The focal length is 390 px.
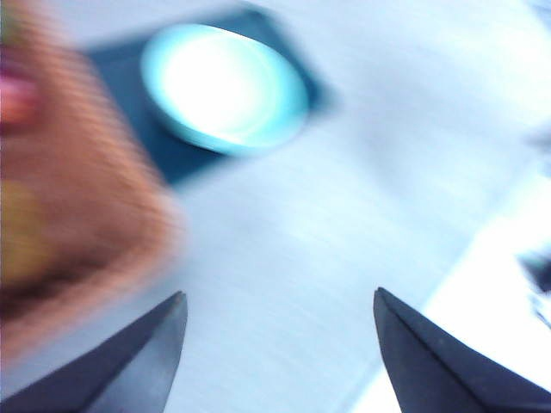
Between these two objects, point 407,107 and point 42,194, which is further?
point 407,107

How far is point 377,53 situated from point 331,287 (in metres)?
0.341

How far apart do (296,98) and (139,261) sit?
0.885 ft

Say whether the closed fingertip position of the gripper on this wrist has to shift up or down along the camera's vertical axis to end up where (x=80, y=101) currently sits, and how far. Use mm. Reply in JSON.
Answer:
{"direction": "up", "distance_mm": 107}

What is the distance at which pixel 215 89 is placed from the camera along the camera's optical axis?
38.2 centimetres

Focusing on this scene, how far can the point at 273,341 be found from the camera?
33.2 centimetres

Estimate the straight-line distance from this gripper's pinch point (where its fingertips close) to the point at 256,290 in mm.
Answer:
225

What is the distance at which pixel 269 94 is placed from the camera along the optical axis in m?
0.386

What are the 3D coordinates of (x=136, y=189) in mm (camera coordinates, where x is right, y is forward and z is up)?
(-104, 279, 12)

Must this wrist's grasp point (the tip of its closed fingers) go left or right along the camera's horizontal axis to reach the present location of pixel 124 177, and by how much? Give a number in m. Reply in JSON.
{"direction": "left", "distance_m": 0.114}

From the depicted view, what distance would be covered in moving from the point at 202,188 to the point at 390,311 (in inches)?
10.91

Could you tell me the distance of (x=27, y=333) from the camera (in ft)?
0.712

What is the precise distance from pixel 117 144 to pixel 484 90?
1.832 ft

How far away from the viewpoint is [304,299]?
0.358 meters

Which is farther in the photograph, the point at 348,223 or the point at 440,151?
the point at 440,151

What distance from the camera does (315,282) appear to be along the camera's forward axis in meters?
0.368

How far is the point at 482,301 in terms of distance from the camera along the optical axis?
0.442 meters

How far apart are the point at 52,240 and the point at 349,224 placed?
0.267 m

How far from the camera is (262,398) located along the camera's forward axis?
1.023 ft

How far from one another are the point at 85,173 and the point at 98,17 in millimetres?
179

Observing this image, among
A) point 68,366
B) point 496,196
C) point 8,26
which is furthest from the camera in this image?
point 496,196

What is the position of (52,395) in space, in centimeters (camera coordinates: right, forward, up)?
(-4.1, 7.1, -3.4)

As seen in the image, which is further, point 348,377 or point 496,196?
point 496,196

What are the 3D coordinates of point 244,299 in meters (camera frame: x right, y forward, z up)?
(-0.032, 0.335, -0.080)

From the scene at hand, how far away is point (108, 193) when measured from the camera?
11.62 inches

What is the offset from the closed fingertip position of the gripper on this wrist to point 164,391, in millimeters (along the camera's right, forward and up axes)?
(-32, -19, -20)

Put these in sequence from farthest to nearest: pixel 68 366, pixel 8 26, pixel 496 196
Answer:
1. pixel 496 196
2. pixel 8 26
3. pixel 68 366
